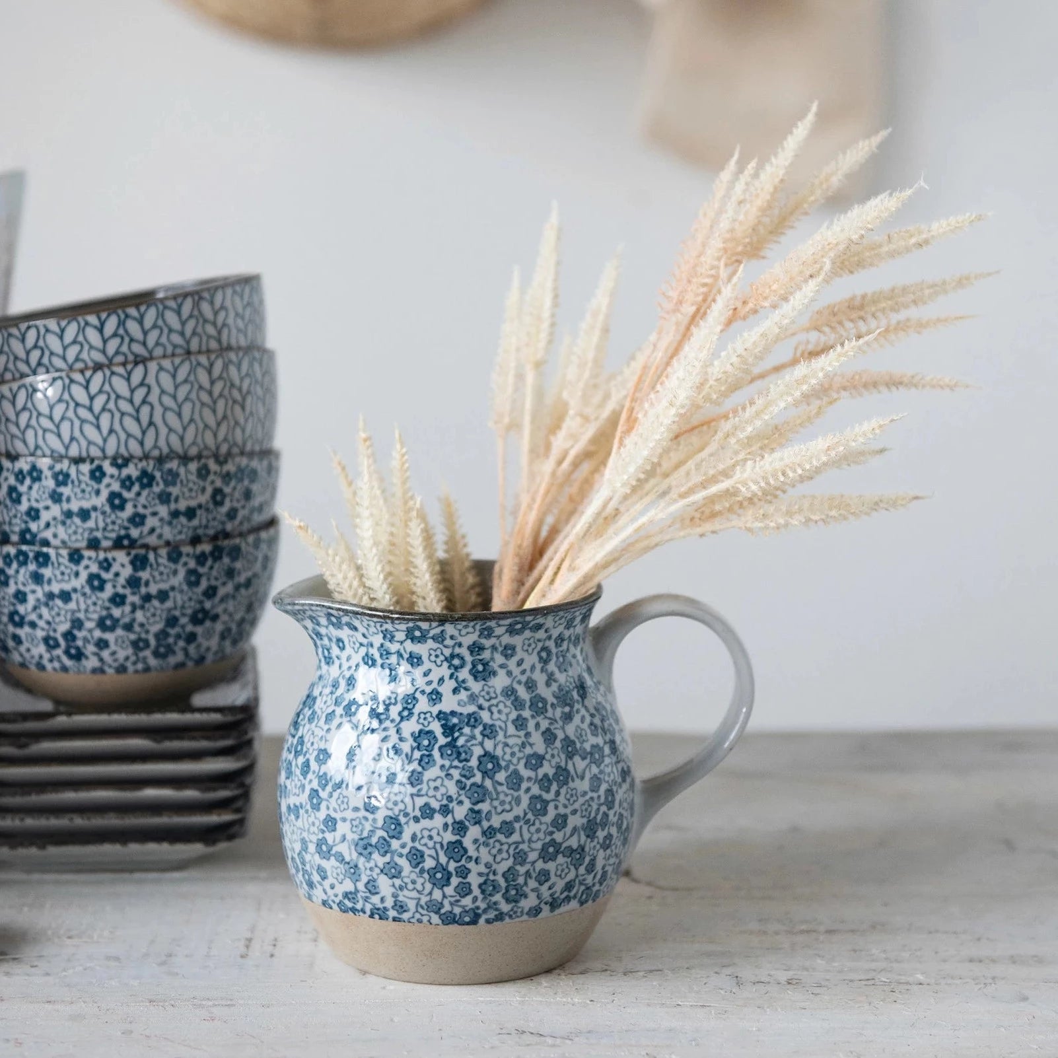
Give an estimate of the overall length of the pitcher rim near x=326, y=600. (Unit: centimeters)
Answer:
12.3
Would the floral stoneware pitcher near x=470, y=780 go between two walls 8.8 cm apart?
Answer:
nope
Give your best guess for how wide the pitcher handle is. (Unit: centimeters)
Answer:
5.9
